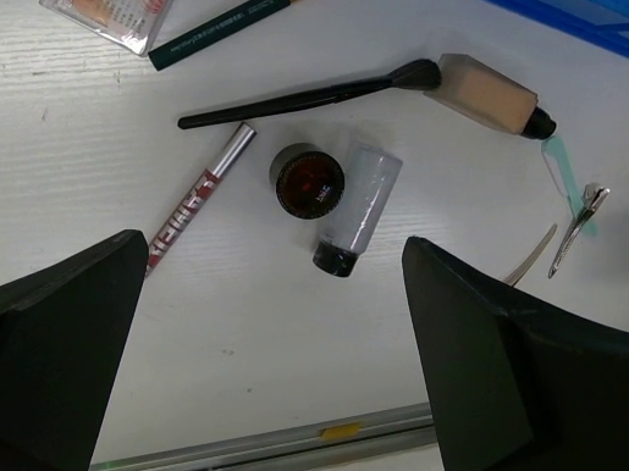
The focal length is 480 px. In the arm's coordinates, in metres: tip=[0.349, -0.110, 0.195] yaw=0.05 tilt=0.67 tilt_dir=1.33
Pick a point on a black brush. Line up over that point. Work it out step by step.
Black brush: pixel (419, 75)
Spot straight below the gripper: (224, 153)
Offset right in the picture ≈ 0.128 m
Offset up in the picture ≈ 0.051 m
Picture right, in the arm's axes = (cos(yaw), sin(yaw)) = (cos(0.05), sin(0.05)) = (0.999, 0.050)
Picture up, in the arm's axes = (-sin(yaw), cos(yaw)) = (-0.050, 0.999)
Move = offset right × picture right + offset up × picture up = 0.128 × (0.999, 0.050) + 0.051 × (-0.050, 0.999) = (0.125, 0.057) m
Target = tip + move = (0.349, -0.110) + (0.125, 0.057) = (0.474, -0.053) m
Length of the move = √(0.125² + 0.057²) = 0.137 m
Lined up before the move (within 0.02 m)? 0.137 ≥ 0.02, so no
